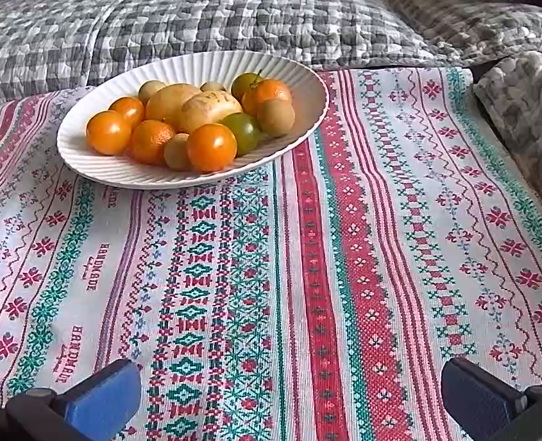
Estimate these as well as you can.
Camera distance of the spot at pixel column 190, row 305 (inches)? 10.3
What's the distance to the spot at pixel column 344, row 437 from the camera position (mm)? 194
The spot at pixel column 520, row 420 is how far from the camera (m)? 0.072
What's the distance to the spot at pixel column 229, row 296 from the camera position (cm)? 27.0
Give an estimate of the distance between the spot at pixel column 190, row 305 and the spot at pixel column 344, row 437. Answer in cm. 11.3
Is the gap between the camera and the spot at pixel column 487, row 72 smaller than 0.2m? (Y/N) N
